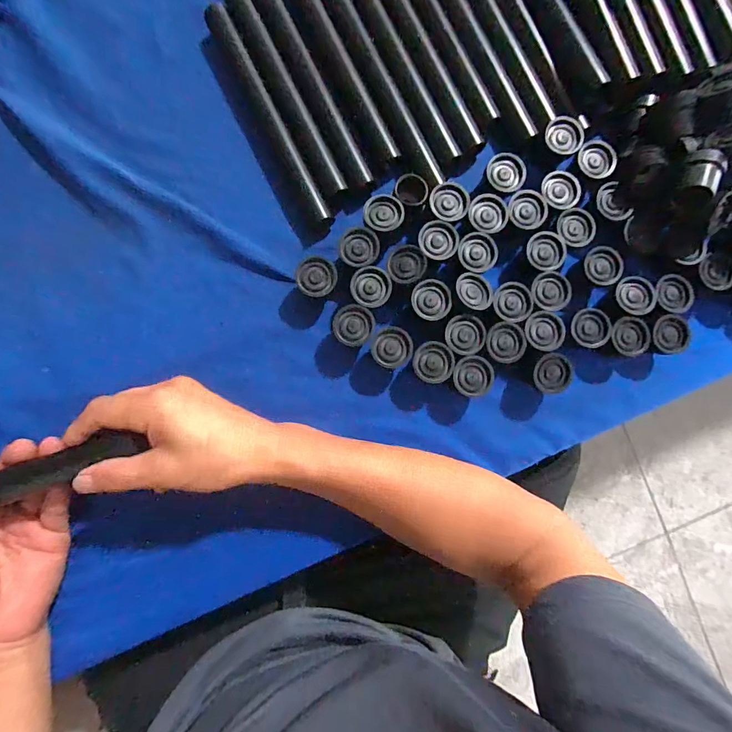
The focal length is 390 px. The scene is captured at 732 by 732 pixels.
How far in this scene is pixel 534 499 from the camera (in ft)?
0.998

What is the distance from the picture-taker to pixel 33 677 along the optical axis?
0.964 feet

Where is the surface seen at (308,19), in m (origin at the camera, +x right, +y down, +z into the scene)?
(-0.053, -0.318, 0.358)

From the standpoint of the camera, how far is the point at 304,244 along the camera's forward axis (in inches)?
14.19

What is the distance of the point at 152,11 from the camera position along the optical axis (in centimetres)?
36.7

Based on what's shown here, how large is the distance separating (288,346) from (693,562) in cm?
128.9

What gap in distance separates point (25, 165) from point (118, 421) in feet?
0.888

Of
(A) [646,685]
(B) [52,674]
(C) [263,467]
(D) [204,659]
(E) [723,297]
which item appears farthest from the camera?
(D) [204,659]

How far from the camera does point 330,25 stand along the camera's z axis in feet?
1.175

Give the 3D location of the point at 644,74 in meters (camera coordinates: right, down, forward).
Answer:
(0.250, -0.263, 0.351)

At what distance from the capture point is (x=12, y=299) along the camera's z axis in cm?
33.8

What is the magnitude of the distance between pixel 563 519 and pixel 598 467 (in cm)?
91.2

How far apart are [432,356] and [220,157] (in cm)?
26.6

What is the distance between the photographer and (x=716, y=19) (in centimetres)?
35.2

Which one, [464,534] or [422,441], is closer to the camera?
[464,534]

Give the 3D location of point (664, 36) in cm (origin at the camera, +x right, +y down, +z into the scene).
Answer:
(26.9, -29.7, 35.2)

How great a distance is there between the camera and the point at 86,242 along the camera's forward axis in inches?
13.61

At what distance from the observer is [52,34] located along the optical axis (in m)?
0.349

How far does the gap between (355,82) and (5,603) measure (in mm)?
506

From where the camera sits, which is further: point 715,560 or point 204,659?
point 715,560

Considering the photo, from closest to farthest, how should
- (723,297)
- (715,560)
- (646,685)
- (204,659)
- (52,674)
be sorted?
(646,685), (52,674), (723,297), (204,659), (715,560)

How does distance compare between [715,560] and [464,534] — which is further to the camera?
[715,560]

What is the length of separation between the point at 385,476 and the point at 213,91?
1.251ft
